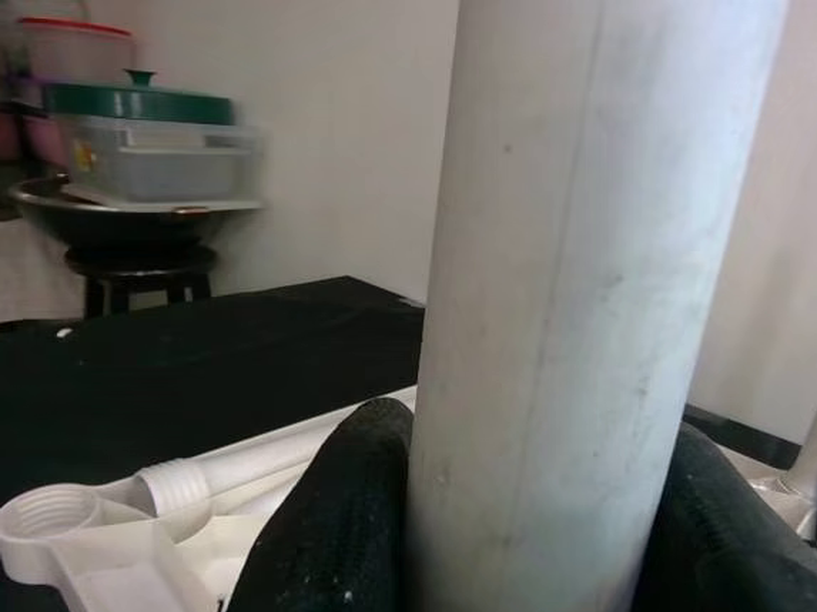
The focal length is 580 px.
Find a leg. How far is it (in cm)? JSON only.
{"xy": [583, 313], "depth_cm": 5.6}
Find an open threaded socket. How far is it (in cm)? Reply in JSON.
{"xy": [50, 514], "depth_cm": 32.2}
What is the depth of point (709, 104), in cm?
5.4
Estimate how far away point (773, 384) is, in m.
0.655
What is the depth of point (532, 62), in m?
0.054
